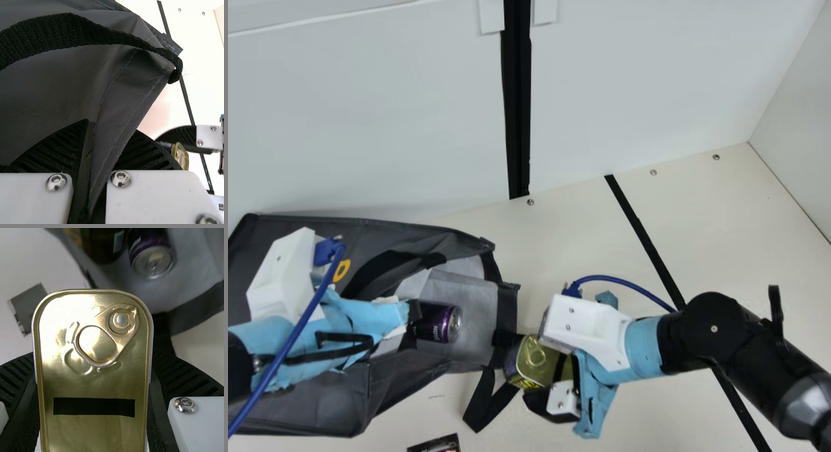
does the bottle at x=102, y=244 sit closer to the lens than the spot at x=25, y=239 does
Yes.
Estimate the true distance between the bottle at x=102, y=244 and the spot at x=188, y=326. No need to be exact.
Approx. 16 centimetres.
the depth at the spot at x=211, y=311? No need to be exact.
Approx. 18 centimetres.
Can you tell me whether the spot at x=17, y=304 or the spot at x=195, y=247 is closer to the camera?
The spot at x=195, y=247.
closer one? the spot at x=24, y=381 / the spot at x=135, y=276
The spot at x=24, y=381.
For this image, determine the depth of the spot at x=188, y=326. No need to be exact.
Approx. 21 centimetres.
